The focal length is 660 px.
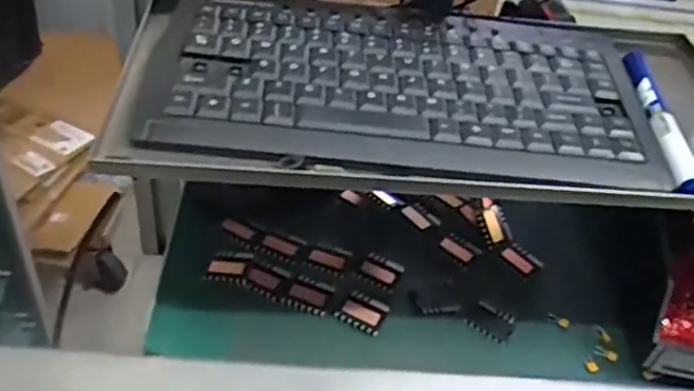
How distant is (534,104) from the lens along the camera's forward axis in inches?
15.88

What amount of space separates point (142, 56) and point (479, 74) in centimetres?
21.1

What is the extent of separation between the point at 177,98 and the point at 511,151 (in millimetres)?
188

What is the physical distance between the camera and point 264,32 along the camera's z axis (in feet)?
1.380

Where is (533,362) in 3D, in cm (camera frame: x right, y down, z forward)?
(13.0, 11.6, 46.4)

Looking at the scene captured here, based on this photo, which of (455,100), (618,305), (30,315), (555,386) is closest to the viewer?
(455,100)

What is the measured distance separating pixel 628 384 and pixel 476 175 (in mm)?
218

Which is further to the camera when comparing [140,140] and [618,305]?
[618,305]

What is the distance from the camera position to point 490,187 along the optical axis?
0.354m

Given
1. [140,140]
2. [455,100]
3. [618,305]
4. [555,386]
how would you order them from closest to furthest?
[140,140], [455,100], [555,386], [618,305]

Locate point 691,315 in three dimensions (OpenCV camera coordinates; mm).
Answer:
(261, 91, 498)

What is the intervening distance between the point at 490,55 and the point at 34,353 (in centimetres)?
34.6

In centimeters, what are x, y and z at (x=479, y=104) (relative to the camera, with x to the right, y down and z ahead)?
(8.0, -5.5, 39.7)

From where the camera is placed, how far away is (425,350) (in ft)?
1.517

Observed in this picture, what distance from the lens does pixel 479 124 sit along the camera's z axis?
38.4 centimetres

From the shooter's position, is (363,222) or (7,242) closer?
(363,222)

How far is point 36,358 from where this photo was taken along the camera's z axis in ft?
1.374

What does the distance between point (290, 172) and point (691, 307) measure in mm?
351

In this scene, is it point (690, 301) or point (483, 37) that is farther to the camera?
point (690, 301)

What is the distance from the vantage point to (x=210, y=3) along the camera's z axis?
1.429 feet

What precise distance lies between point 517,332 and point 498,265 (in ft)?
0.191

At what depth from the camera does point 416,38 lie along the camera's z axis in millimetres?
437

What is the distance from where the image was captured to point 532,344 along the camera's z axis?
1.551 ft
